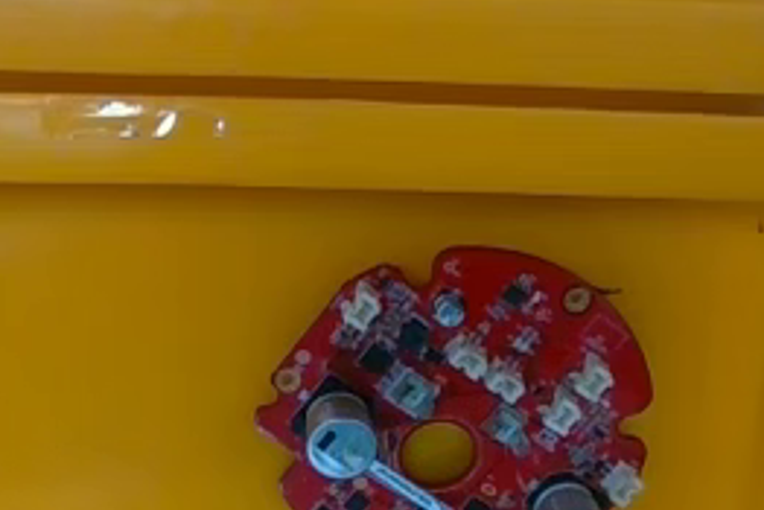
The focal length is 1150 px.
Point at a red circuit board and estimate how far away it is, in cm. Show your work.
Position in the image: (383, 339)
Endpoints: (261, 408), (628, 418)
Apparent span = sqrt((628 - 261)^2 + (418 - 408)^2) = 367 px
Real span ≈ 8.8 cm
Distance from the camera = focal length * real span / apparent span = 1150 * 8.8 / 367 = 27.6 cm
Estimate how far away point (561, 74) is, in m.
0.197
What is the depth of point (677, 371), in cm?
28.7
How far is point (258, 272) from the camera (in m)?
0.269
